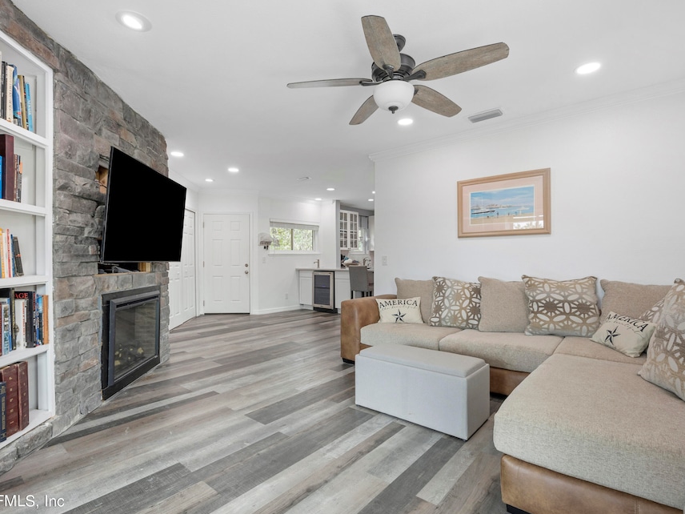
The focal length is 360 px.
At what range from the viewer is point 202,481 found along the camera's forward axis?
1.75m

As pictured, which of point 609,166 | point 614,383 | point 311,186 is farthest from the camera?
point 311,186

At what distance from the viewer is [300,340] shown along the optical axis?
15.6ft

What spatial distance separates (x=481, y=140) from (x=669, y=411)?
2898 mm

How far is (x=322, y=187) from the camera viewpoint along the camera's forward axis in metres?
6.68

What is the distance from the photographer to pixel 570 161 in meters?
3.26

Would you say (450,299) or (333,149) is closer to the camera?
(450,299)

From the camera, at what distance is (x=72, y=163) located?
7.59 ft

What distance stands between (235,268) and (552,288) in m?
5.41

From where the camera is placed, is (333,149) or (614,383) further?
(333,149)

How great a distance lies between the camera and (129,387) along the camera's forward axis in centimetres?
300

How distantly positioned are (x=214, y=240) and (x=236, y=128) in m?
3.65

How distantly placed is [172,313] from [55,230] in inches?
138

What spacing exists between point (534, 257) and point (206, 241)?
549 centimetres

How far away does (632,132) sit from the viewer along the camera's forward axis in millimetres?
2989

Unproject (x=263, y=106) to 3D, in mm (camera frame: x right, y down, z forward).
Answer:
(-680, -1290, 3074)

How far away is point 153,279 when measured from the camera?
343 cm

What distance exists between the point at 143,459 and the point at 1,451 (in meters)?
0.67

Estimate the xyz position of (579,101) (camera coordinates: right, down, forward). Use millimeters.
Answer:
(2004, -1319, 3103)

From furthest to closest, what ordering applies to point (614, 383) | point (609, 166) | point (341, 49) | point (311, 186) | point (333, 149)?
1. point (311, 186)
2. point (333, 149)
3. point (609, 166)
4. point (341, 49)
5. point (614, 383)

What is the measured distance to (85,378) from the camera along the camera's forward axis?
7.99 ft

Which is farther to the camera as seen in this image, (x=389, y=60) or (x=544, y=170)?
(x=544, y=170)

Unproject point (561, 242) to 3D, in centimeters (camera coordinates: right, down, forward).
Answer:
(197, -13, 331)
